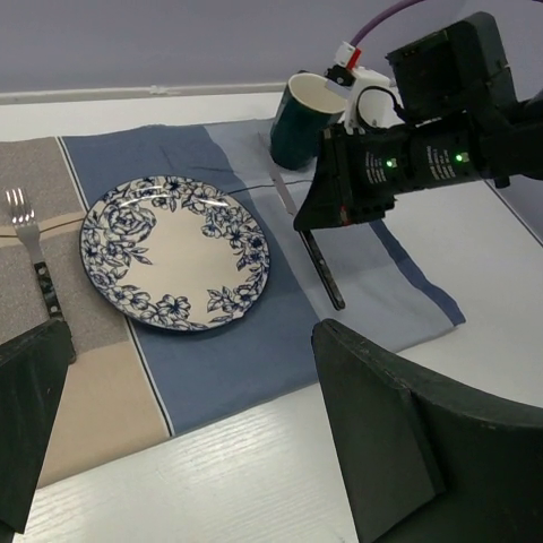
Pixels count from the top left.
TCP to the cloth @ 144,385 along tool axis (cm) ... 10.3
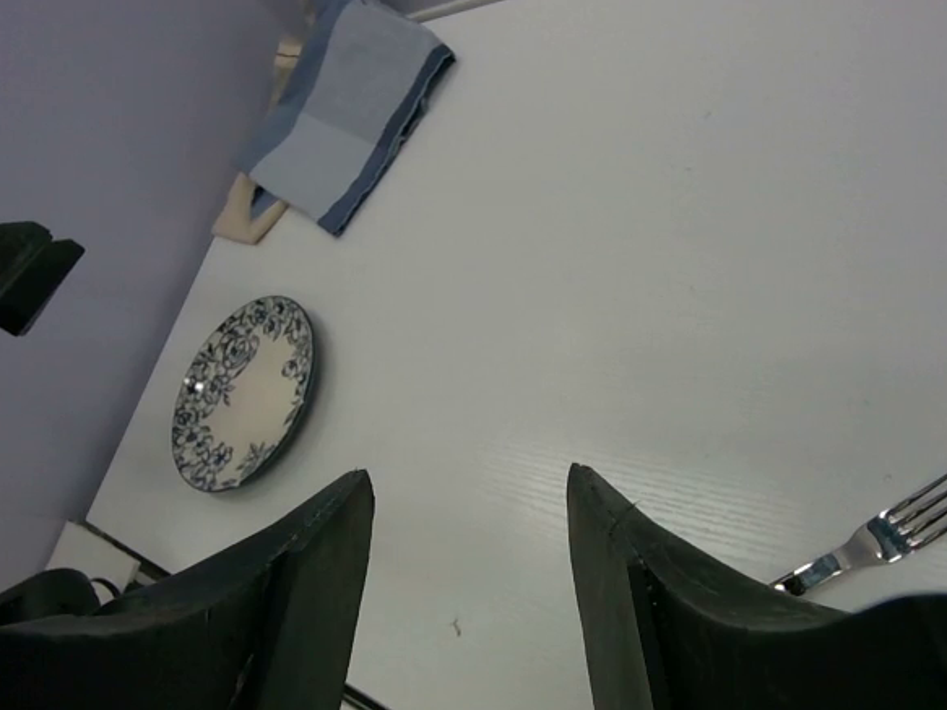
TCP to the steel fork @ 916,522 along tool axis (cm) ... 7.8
